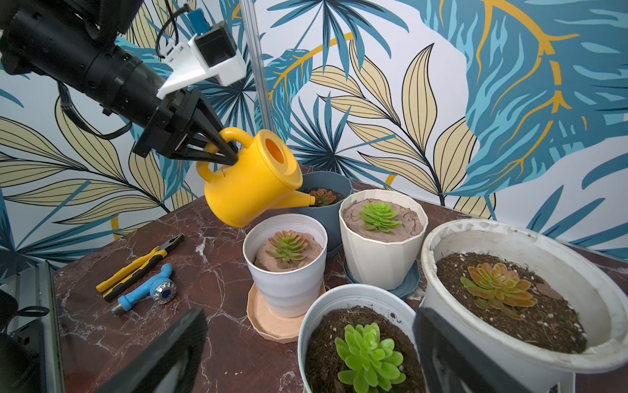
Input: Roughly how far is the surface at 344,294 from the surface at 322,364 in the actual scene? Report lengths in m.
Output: The estimated distance from the surface at 322,364 to the surface at 344,294 is 0.071 m.
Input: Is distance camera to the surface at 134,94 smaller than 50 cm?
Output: yes
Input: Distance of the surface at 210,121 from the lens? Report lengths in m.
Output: The range from the camera to the surface at 210,121 is 0.280 m.
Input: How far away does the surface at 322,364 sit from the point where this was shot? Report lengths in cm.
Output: The surface at 322,364 has a depth from the camera of 22.1 cm.
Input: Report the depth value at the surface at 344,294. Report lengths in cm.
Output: The surface at 344,294 is at a depth of 26.6 cm.
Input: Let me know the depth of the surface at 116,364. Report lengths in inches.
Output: The distance from the camera to the surface at 116,364 is 13.2 in.
